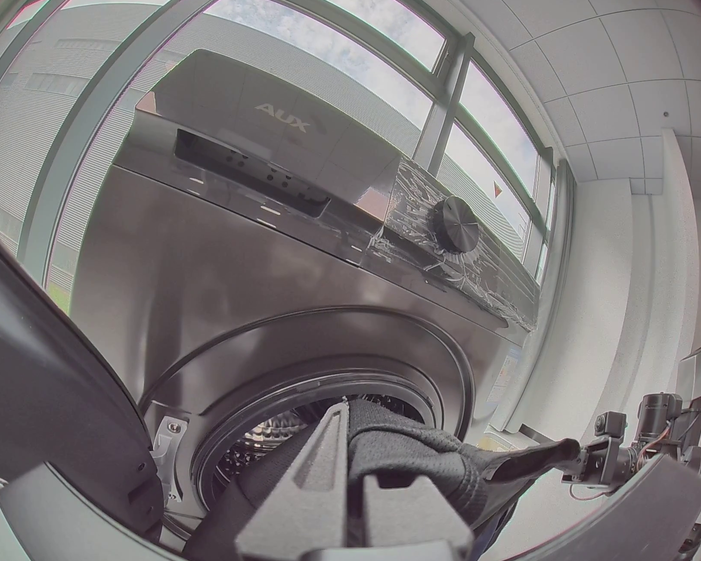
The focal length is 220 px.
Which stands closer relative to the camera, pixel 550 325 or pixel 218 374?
pixel 218 374

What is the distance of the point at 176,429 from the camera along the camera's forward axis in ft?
0.47

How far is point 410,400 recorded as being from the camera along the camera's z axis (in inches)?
9.38

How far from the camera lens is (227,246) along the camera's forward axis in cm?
14.4

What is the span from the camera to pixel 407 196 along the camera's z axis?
193mm

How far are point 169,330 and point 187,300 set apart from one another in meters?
0.03

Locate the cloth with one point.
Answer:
(419, 460)

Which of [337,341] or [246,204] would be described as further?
[337,341]

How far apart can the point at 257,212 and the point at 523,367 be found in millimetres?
2293

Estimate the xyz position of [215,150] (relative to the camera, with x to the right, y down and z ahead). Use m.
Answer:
(-0.094, -0.091, 0.128)

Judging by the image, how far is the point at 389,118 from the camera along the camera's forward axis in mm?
1037

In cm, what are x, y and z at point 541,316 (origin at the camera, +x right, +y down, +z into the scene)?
(172.7, 31.2, 162.1)

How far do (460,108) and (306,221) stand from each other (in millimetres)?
1552

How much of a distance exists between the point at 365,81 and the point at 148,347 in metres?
1.39

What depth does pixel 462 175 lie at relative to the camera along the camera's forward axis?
4.000ft

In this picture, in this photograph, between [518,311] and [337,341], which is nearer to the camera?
[337,341]

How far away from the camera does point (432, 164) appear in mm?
1019

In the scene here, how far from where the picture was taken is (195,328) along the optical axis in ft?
0.47
